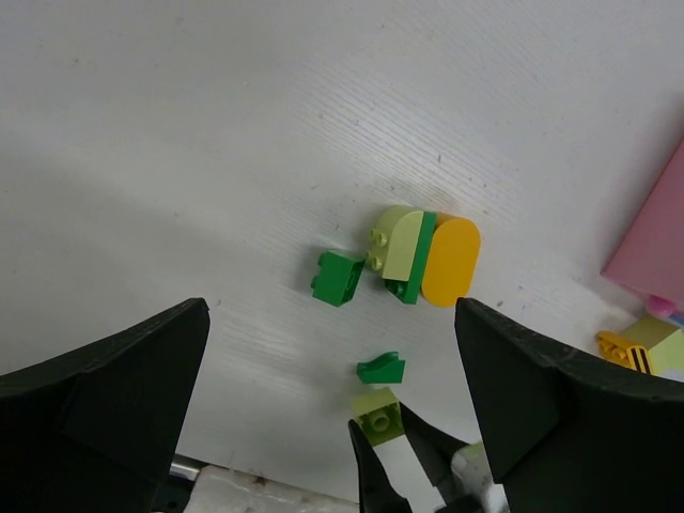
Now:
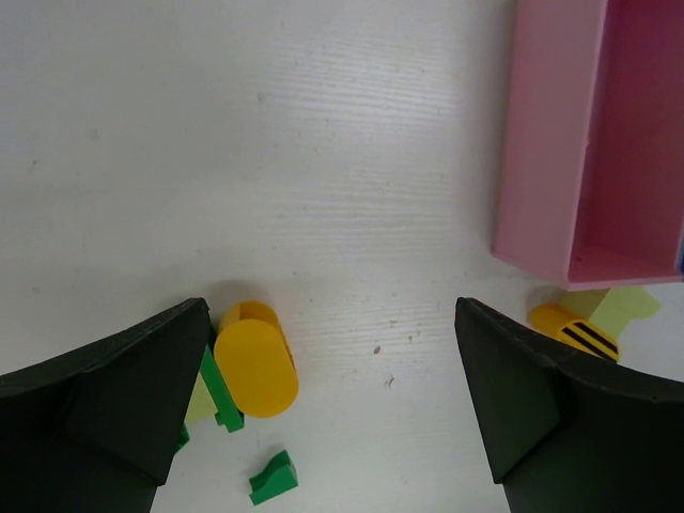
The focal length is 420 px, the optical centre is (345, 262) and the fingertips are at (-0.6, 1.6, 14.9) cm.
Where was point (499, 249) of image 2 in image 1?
[608, 271]
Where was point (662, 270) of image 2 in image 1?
out of view
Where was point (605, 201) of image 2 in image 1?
out of view
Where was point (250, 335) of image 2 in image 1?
[463, 231]
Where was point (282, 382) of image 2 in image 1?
[460, 281]
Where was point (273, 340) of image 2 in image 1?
[474, 243]
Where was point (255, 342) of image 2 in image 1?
[463, 239]
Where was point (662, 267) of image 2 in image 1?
out of view
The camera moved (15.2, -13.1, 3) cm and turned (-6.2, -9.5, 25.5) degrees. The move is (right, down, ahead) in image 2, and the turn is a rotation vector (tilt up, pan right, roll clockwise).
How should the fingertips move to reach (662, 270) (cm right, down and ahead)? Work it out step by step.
Same point in image 1: out of view, so can't triangulate
Depth ≈ 23.4 cm
Right of the camera ≈ 17.9 cm
Down from the camera ≈ 0.5 cm
Offset = (right, down, depth) - fingertips = (17.9, 0.5, 23.4) - (-0.6, 1.6, 14.9) = (18.5, -1.1, 8.5) cm
Is that point where the fingertips would close? no
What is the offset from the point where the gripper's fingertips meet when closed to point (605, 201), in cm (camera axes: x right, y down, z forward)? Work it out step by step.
Same point in image 1: out of view, so can't triangulate
Depth ≈ 27.5 cm
Right of the camera ≈ 17.3 cm
Down from the camera ≈ -4.1 cm
Offset = (right, down, depth) - fingertips = (17.3, -4.1, 27.5) - (-0.6, 1.6, 14.9) = (17.9, -5.7, 12.6) cm
Is that point where the fingertips would close? no
